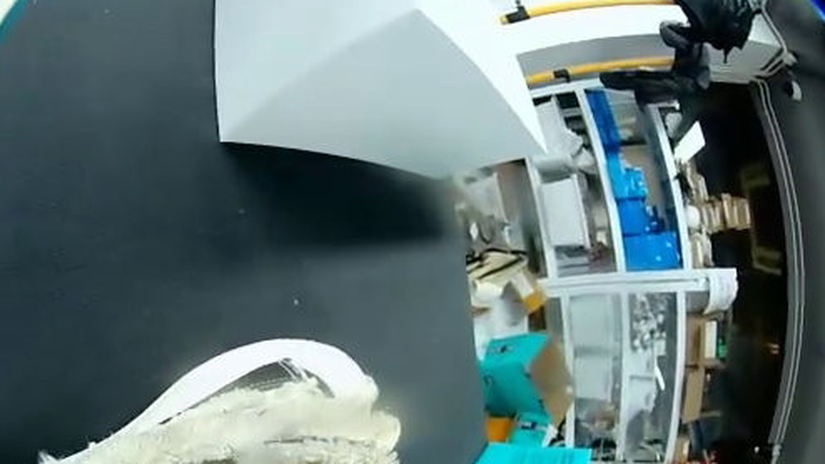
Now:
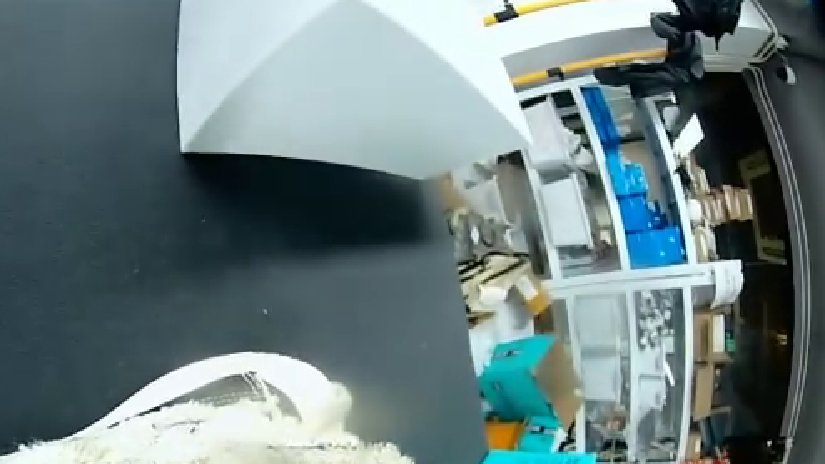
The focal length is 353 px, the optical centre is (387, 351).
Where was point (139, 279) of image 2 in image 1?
[177, 266]
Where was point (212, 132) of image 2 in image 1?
[253, 125]
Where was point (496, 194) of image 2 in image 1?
[496, 191]
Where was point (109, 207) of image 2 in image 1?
[147, 192]
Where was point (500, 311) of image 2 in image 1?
[495, 307]
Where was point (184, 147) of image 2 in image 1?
[223, 137]
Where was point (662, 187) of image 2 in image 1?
[661, 192]
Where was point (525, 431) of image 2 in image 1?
[516, 426]
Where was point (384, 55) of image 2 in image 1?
[432, 67]
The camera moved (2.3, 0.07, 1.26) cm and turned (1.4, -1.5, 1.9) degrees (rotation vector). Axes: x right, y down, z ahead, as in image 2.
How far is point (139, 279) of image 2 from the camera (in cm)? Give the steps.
Same point in image 1: (177, 266)
Lens distortion: too large to triangulate
Estimated depth ~ 14.9 cm
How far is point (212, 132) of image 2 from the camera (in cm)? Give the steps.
Same point in image 1: (253, 125)
Lens distortion: too large to triangulate
Estimated depth ~ 15.6 cm
